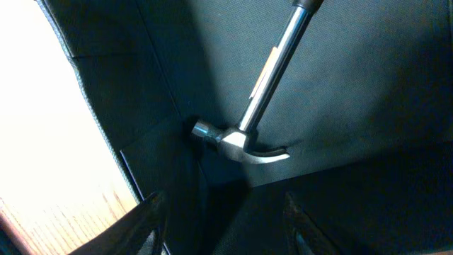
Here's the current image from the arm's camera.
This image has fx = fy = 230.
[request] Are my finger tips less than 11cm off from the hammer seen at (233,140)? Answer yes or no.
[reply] Yes.
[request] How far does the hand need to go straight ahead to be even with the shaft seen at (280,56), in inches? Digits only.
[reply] 3.2
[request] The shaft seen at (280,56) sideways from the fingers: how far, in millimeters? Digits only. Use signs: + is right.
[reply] +36
